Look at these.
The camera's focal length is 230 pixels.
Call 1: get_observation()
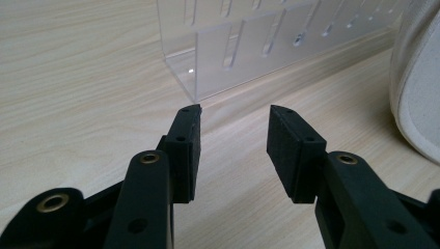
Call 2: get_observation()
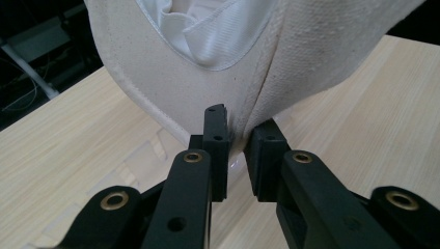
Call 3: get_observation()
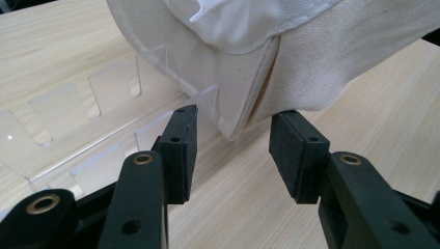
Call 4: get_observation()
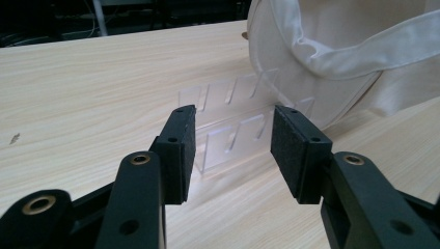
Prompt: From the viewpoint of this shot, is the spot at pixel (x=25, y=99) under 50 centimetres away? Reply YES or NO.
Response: YES.

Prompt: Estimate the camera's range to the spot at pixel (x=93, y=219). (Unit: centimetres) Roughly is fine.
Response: ~6 centimetres.

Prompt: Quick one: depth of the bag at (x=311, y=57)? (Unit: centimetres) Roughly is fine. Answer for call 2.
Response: ~7 centimetres.

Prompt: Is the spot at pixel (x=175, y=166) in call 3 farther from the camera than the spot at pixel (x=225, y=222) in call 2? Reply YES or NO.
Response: NO.

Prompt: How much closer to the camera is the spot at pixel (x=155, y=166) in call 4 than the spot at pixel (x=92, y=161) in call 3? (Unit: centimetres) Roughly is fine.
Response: 5 centimetres.

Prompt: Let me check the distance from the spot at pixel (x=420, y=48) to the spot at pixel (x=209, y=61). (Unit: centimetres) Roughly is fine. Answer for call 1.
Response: ~13 centimetres.

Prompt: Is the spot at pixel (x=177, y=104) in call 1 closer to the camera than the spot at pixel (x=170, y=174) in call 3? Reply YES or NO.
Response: NO.

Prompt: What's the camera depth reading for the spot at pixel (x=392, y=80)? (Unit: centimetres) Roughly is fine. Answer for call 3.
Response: ~29 centimetres.

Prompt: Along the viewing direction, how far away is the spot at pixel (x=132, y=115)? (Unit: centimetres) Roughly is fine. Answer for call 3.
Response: ~21 centimetres.

